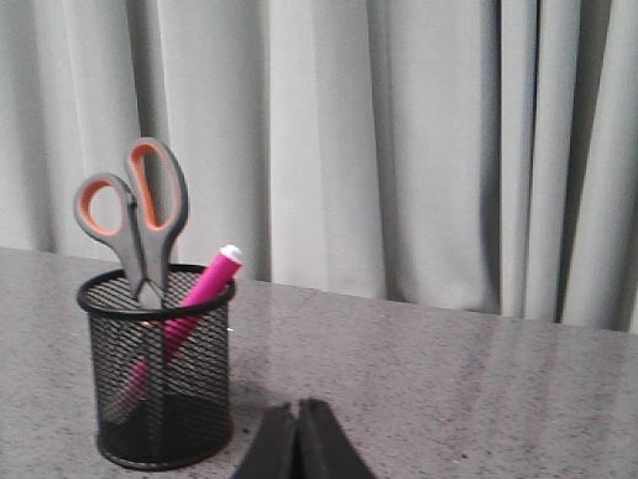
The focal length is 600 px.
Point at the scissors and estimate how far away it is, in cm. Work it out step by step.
Position in the image: (142, 240)
Opposite edges: (113, 249), (187, 194)
Apparent size = sqrt((187 - 113)^2 + (249 - 194)^2) = 92 px
Physical size ≈ 5.7 cm
Distance = focal length * physical size / apparent size = 600 * 5.7 / 92 = 37.2 cm
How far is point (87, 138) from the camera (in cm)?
67.5
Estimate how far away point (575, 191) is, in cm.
55.7
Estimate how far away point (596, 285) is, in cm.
56.8
